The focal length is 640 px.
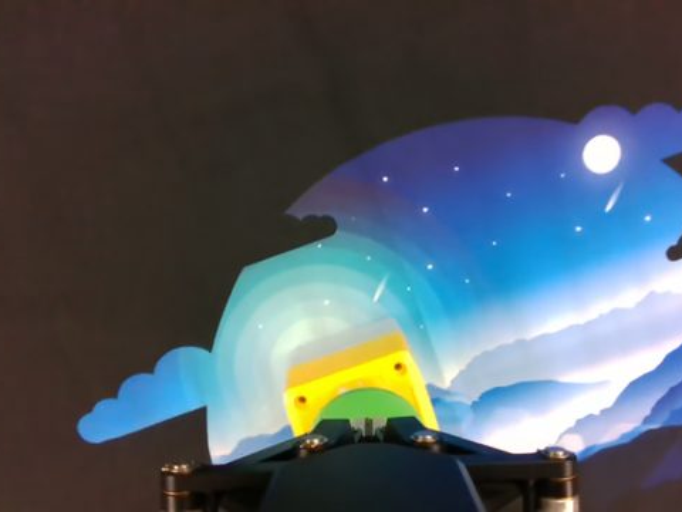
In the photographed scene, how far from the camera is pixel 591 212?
0.381m

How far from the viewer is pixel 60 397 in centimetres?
39.5

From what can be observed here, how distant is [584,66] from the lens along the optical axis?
364mm

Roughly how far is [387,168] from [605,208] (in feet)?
0.442

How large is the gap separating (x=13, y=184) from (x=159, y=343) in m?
0.120

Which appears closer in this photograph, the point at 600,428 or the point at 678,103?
the point at 678,103

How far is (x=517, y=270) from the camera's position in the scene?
387 mm

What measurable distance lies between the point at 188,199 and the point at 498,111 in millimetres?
185

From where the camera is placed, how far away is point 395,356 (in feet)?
1.038

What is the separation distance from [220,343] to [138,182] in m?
0.105

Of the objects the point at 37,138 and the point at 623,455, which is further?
the point at 623,455

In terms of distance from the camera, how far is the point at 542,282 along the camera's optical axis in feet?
1.274

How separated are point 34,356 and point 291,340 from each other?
15.1cm

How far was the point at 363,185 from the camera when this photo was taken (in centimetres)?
37.4

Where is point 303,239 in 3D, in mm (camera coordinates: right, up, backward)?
(-22, 10, -380)

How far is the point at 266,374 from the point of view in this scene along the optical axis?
396 millimetres

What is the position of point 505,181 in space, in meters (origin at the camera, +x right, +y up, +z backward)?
(0.097, 0.044, -0.376)

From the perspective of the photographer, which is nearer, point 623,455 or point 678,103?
point 678,103

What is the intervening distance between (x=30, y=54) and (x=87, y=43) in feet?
0.102

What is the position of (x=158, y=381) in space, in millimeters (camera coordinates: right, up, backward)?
(-110, -76, -395)

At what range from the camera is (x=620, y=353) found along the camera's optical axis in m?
0.399
